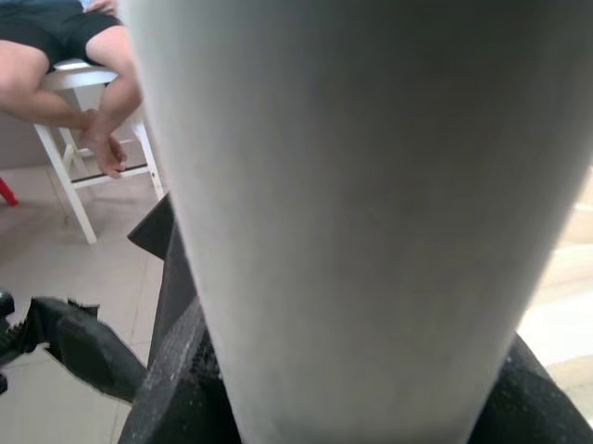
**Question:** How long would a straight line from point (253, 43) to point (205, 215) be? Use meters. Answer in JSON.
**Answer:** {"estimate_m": 0.023}

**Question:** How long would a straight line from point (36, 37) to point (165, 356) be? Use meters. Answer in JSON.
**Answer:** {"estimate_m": 1.165}

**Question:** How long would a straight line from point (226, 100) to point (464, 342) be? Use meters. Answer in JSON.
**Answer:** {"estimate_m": 0.048}

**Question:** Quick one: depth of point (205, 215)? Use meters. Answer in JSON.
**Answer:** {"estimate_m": 0.052}

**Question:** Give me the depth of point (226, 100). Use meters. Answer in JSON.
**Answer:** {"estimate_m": 0.044}

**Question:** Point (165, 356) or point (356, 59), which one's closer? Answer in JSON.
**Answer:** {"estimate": "point (356, 59)"}

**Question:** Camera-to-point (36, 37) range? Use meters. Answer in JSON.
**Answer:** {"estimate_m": 0.929}

